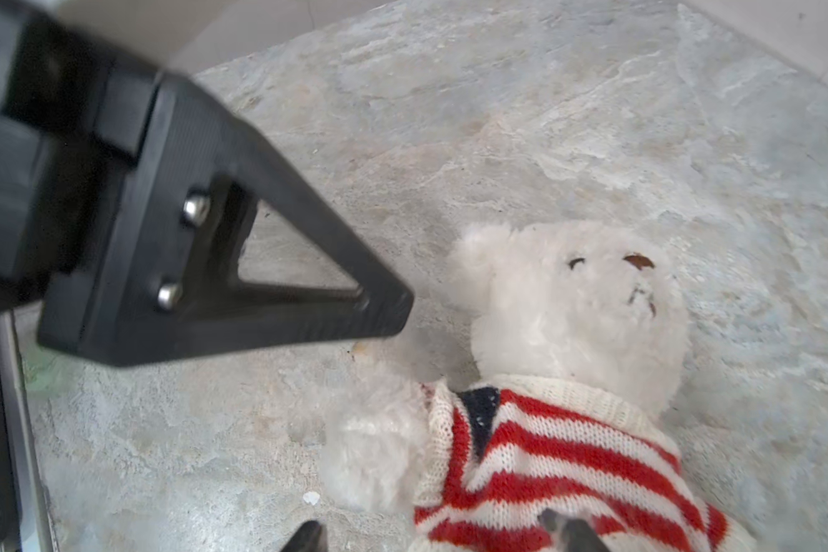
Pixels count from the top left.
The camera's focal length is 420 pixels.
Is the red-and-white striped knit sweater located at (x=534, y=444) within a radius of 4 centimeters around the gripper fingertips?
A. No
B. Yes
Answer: A
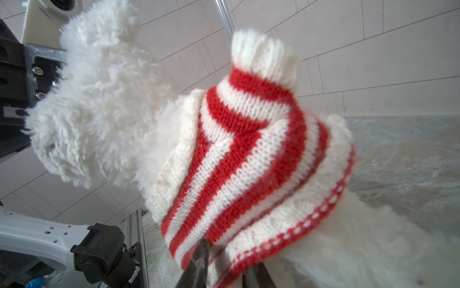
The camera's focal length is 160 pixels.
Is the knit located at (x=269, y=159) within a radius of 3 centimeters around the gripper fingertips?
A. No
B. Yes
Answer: A
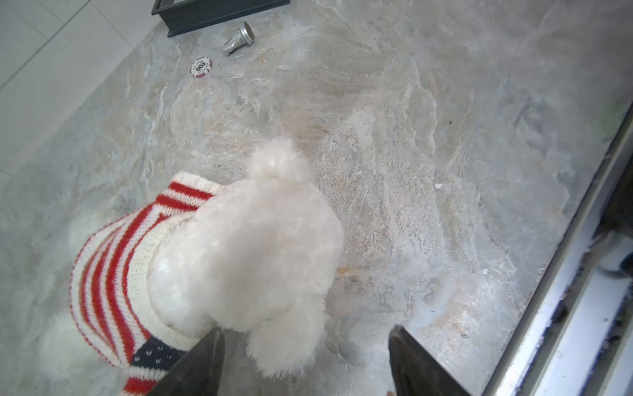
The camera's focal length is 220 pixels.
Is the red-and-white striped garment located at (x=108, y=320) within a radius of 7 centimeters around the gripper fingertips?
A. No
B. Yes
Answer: A
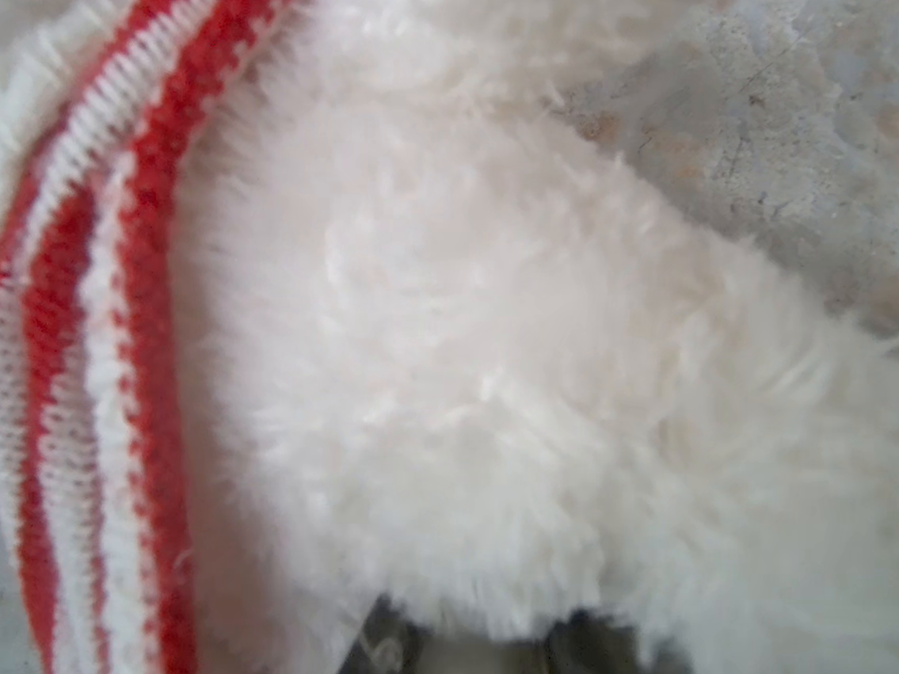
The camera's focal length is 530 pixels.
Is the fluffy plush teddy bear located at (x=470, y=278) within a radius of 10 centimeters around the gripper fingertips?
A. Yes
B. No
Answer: A
